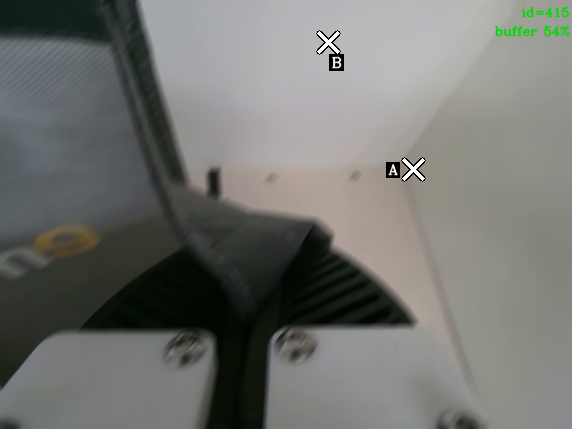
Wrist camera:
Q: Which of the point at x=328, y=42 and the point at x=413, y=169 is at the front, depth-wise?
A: the point at x=328, y=42
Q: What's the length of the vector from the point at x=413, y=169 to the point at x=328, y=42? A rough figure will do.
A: 27 centimeters
